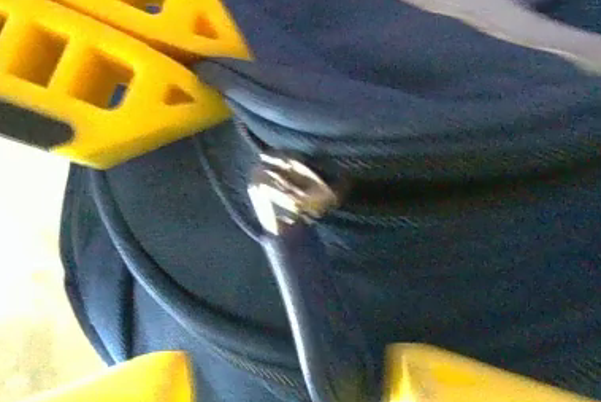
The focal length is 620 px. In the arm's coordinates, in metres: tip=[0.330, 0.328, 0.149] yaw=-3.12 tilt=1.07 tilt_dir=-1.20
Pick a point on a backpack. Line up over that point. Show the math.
Backpack: at (489, 148)
Where the gripper would land: (290, 377)
Error right in the picture: about 0.037 m
Error up in the picture: about 0.025 m
Picture right, in the arm's axes = (cos(yaw), sin(yaw)) = (cos(-3.12), sin(-3.12)) = (-1.000, -0.022)
Picture up, in the arm's axes = (-sin(yaw), cos(yaw)) = (0.022, -1.000)
Move = error right * picture right + error up * picture up = 0.037 * (-1.000, -0.022) + 0.025 * (0.022, -1.000) = (-0.036, -0.026) m
Goal = tip + move = (0.330, 0.328) + (-0.036, -0.026) = (0.294, 0.302) m
Distance to move = sqrt((-0.036)^2 + (-0.026)^2) = 0.044 m
Lined up before the move (within 0.02 m)? 0.044 >= 0.02, so no
